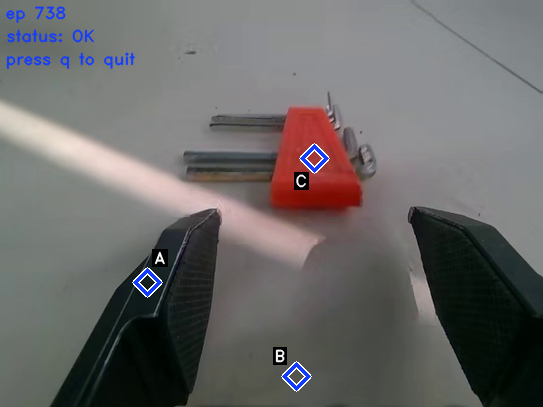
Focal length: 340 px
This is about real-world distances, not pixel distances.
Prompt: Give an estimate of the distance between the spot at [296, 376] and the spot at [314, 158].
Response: Estimated: 6.3 centimetres.

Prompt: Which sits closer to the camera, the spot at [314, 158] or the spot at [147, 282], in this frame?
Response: Looks like the spot at [147, 282].

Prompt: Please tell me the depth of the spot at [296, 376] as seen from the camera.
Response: The depth is 8.0 centimetres.

